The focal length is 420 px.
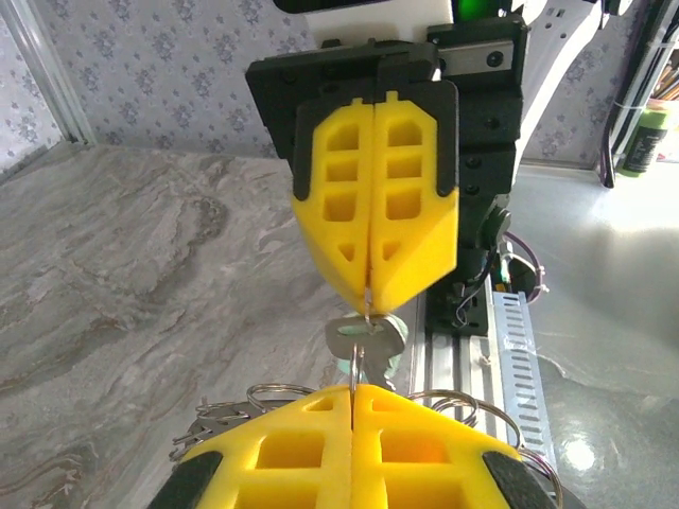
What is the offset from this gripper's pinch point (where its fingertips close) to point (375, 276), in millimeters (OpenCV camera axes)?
(7, -29, 23)

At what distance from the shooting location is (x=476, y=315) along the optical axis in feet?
1.553

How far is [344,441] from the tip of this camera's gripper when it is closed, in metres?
0.027

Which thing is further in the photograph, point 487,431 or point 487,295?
point 487,295

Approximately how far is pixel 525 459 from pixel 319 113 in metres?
0.366

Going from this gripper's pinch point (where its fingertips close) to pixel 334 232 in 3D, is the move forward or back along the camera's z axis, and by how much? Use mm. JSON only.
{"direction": "forward", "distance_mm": 29}

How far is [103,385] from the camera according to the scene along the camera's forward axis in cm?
41.9

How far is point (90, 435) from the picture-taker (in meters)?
0.381

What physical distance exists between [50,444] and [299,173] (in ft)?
1.326

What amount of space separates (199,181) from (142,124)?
0.270 m

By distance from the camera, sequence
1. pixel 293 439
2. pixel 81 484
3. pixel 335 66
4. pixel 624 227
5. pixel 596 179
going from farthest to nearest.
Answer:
pixel 596 179 → pixel 624 227 → pixel 81 484 → pixel 335 66 → pixel 293 439

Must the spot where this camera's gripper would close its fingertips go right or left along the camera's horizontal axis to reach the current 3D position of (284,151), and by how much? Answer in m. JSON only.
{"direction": "left", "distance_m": 0.027}

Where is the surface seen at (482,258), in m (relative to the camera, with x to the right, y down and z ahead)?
(0.158, 0.003, 0.478)

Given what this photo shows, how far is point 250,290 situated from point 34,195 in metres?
0.443

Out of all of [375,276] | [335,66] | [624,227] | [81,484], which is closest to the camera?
[375,276]

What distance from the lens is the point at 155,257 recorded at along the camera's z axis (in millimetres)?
559

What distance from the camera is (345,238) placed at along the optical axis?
0.395 ft

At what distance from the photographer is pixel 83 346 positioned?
1.490ft

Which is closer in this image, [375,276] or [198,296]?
[375,276]

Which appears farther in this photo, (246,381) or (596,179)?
(596,179)

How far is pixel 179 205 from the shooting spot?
64.7 cm

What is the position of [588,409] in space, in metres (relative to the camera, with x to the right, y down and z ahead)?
(0.234, 0.149, 0.396)

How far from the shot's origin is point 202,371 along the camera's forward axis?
431mm

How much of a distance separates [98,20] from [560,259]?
850 millimetres

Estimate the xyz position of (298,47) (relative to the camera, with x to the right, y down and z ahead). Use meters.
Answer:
(-0.077, -0.349, 0.693)

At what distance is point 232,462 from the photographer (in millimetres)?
61

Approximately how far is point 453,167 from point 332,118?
0.043 metres
